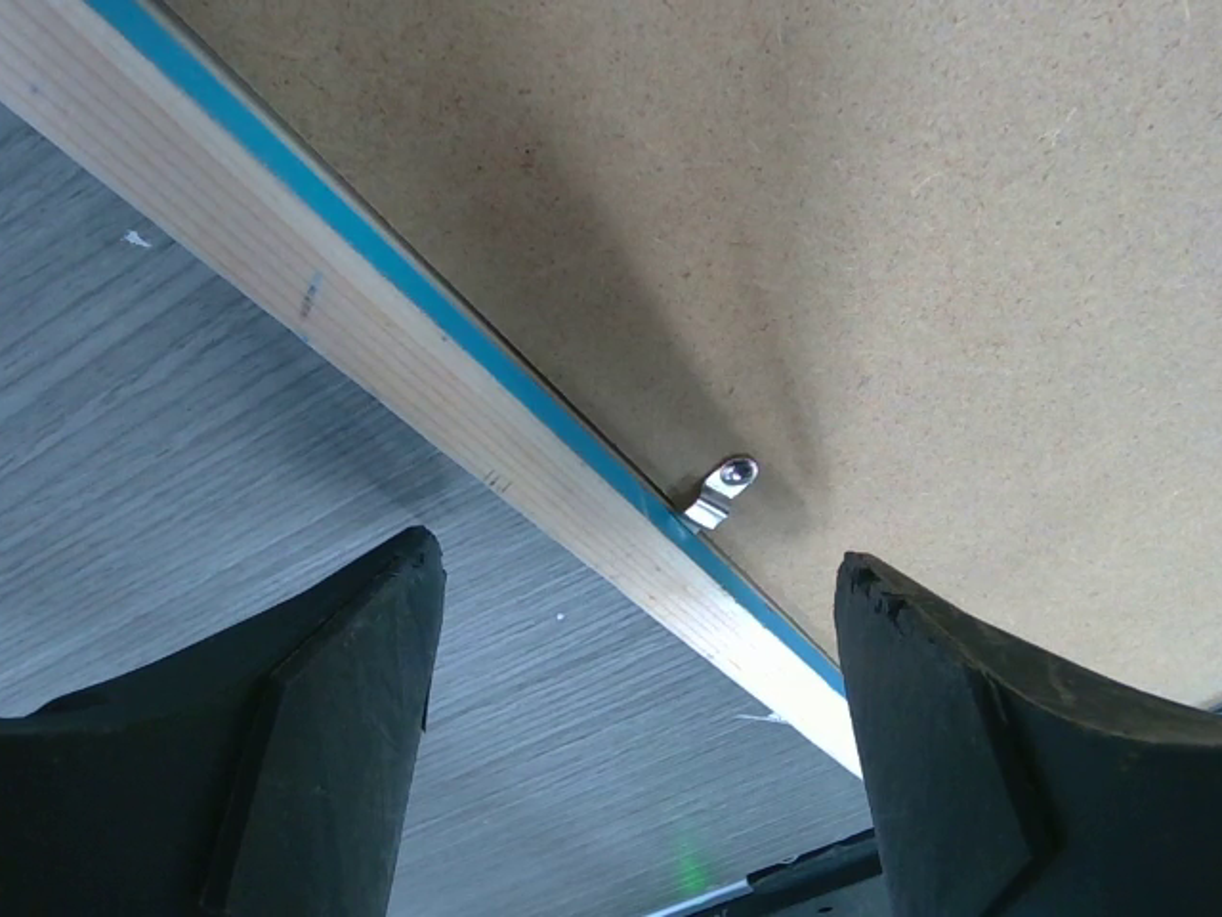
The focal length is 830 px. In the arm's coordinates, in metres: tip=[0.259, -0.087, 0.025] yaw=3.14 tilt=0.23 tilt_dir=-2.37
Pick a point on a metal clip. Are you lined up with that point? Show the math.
Metal clip: pixel (722, 488)
Where the gripper would land: (640, 561)
Offset right in the picture ≈ 0.017 m
Offset up in the picture ≈ 0.008 m
Picture right, in the arm's axes = (cos(yaw), sin(yaw)) = (cos(3.14), sin(3.14)) = (-1.000, 0.002)
Picture up, in the arm's axes = (-sin(yaw), cos(yaw)) = (-0.002, -1.000)
Move = offset right × picture right + offset up × picture up = 0.017 × (-1.000, 0.002) + 0.008 × (-0.002, -1.000) = (-0.017, -0.008) m
Goal = tip + move = (0.259, -0.087) + (-0.017, -0.008) = (0.242, -0.095) m
Length of the move = √((-0.017)² + (-0.008)²) = 0.019 m
Lined up (within 0.02 m)? 0.019 < 0.02, so yes
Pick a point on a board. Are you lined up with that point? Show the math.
Board: pixel (1033, 249)
Where the gripper would land: (640, 561)
Offset right in the picture ≈ 0.063 m
Offset up in the picture ≈ 0.054 m
Picture right, in the arm's axes = (cos(yaw), sin(yaw)) = (cos(3.14), sin(3.14)) = (-1.000, 0.002)
Picture up, in the arm's axes = (-sin(yaw), cos(yaw)) = (-0.002, -1.000)
Move = offset right × picture right + offset up × picture up = 0.063 × (-1.000, 0.002) + 0.054 × (-0.002, -1.000) = (-0.063, -0.054) m
Goal = tip + move = (0.259, -0.087) + (-0.063, -0.054) = (0.196, -0.141) m
Length of the move = √((-0.063)² + (-0.054)²) = 0.083 m
Lined up (within 0.02 m)? 0.083 ≥ 0.02, so no
